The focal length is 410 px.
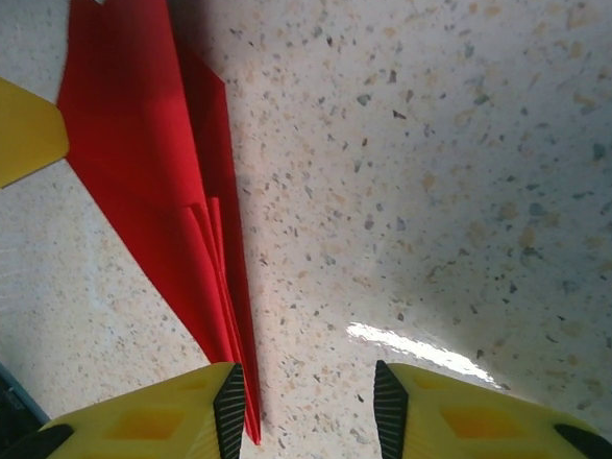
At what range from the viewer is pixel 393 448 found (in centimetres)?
7.7

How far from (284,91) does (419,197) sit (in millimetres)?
57

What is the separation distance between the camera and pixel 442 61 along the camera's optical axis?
9.9 cm

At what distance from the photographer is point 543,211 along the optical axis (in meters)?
0.088

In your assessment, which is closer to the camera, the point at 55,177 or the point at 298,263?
the point at 298,263

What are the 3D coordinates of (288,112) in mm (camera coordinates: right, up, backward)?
(-6, 38, -131)

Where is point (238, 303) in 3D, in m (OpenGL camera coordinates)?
(-0.025, -0.027, -0.150)

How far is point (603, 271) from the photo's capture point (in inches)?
3.25

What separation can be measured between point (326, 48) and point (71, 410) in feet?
1.027

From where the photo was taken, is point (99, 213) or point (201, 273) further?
point (99, 213)

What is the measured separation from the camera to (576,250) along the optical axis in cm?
8.5

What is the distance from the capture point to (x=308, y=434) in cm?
14.2

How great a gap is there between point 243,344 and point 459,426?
3.78 inches

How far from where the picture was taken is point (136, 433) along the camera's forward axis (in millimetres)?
70

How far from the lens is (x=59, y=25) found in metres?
0.236

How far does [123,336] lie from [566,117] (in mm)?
227

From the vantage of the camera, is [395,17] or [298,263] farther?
[298,263]

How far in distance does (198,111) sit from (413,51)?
0.282ft

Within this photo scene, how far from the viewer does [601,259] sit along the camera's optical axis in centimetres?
8.3

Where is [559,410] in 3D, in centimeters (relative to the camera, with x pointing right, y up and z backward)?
(5.7, -4.1, -9.0)

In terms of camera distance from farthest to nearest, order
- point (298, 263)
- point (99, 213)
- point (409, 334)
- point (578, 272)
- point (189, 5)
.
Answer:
point (99, 213), point (189, 5), point (298, 263), point (409, 334), point (578, 272)

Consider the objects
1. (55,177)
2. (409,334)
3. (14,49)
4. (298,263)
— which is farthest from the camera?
(14,49)
